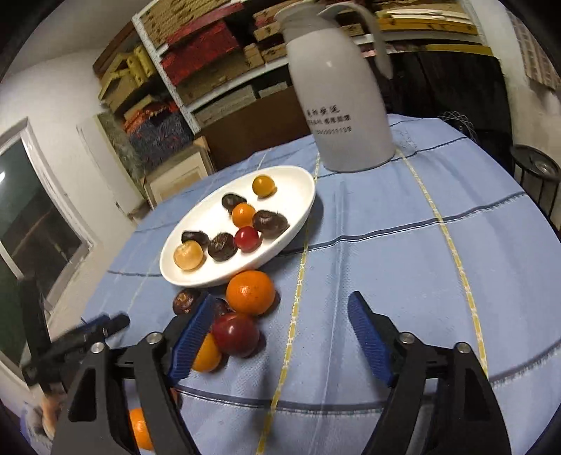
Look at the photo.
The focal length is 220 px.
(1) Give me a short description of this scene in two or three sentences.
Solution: A table covered with a blue-grey striped cloth holds a pale oval dish of round, fruit-like items, with more of them lying beside it. A tall light-coloured pitcher with writing on it stands further back. Shelves with boxes or baskets are in the background, and dark gripper parts show at the bottom of the picture.
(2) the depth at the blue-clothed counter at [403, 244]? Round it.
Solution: 7 inches
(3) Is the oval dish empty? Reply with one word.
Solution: No
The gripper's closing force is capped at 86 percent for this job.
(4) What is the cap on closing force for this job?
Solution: 86 percent
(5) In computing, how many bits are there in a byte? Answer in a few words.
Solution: Eight bits
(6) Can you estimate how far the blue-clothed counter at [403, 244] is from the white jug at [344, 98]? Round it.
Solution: 8 inches
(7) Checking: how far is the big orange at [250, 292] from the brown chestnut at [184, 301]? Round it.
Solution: 4 inches
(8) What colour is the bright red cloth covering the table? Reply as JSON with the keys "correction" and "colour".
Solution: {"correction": "The cloth is not bright red", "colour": "blue-grey"}
